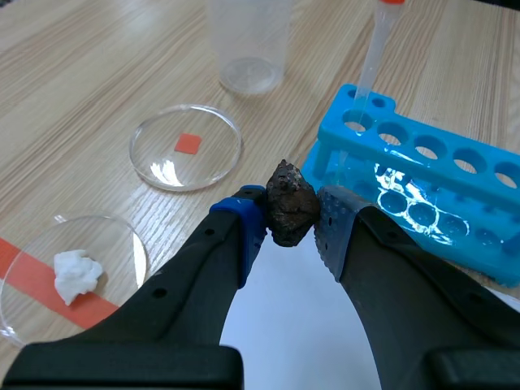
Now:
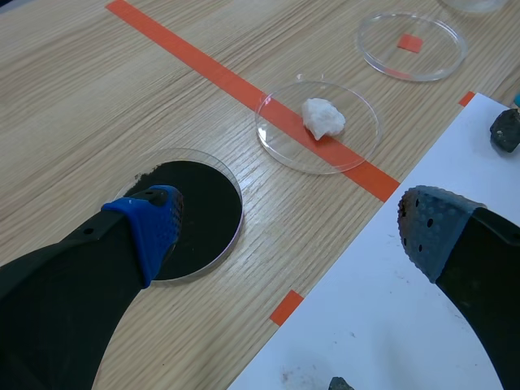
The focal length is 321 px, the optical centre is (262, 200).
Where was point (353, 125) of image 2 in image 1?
[117, 268]
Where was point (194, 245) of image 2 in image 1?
out of view
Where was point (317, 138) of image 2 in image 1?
[67, 303]
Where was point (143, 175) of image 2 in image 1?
out of view
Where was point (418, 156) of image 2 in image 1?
hidden
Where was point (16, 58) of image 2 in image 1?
out of view
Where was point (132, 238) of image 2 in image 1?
on the gripper
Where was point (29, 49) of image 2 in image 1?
out of view
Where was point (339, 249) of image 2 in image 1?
out of view
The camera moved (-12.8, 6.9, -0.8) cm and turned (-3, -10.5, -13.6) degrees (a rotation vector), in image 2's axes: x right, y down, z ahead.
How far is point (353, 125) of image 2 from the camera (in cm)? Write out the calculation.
Same point in image 1: (117, 268)
Lens distortion: small
With the camera's turn undone = (117, 268) rotated by (3, 10.5, 13.6) degrees = (174, 220)
Disparity in x = 174 - 353 = -179 px
Pixels from centre = 174 - 262 = -88 px
Depth = (focal length · move right - pixels from centre · move ahead) / disparity = (321 · (-12.8) - (-88) · (-0.8)) / (-179) = (-4108.8 - 70.4) / (-179) = -4179.2 / (-179) = 23.3 cm
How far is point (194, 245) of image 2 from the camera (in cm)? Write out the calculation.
Same point in image 1: out of view, so can't triangulate
Depth ≈ 18.3 cm
